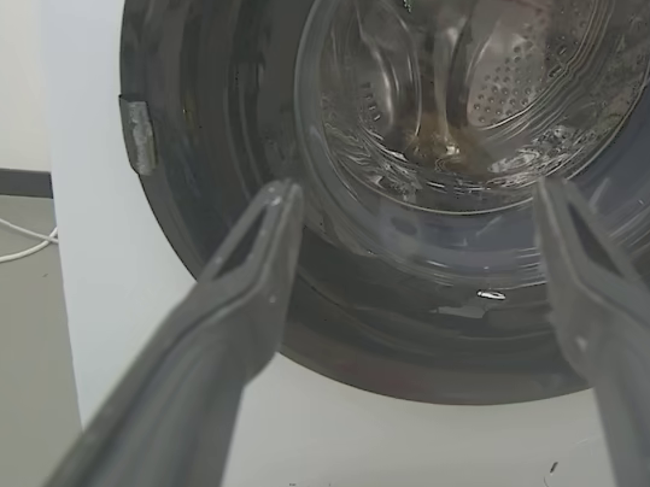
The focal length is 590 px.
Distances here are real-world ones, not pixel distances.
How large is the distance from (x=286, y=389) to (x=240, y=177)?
0.781 ft

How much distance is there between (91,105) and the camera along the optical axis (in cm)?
41.9

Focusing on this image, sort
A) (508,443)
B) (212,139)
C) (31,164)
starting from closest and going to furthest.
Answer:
(212,139)
(508,443)
(31,164)

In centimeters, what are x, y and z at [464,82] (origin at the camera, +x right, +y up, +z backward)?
(10.7, 12.4, -43.7)

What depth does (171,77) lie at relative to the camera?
14.69 inches

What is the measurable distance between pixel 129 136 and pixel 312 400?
31.2 cm

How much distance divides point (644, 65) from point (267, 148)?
0.29 m

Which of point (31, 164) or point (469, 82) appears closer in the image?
point (469, 82)

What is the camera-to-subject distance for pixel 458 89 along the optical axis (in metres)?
0.44

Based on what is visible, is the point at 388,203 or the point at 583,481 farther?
the point at 583,481

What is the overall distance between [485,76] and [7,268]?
86.4 cm

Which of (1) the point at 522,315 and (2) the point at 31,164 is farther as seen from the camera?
(2) the point at 31,164

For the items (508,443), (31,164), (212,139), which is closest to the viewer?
(212,139)

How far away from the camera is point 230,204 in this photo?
42.8 centimetres

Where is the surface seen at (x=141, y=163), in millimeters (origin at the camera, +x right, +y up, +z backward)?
(-114, 52, -398)

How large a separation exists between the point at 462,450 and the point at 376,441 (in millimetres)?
92

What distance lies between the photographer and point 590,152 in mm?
461

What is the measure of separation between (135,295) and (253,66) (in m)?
0.23

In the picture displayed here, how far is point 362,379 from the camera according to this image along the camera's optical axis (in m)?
0.51

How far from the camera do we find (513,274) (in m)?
0.48

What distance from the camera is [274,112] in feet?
1.35

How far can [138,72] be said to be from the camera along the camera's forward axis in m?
0.37

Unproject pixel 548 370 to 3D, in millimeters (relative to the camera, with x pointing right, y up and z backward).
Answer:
(185, -107, -487)
